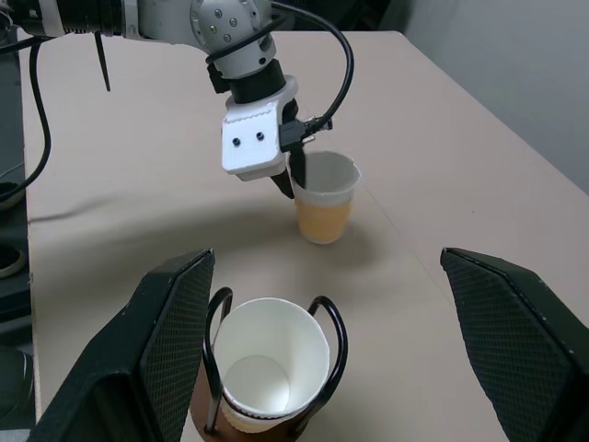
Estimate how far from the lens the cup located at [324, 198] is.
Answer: 14.4 in.
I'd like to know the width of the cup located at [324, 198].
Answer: 2.5 in.
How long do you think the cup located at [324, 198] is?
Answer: 4.0 in.
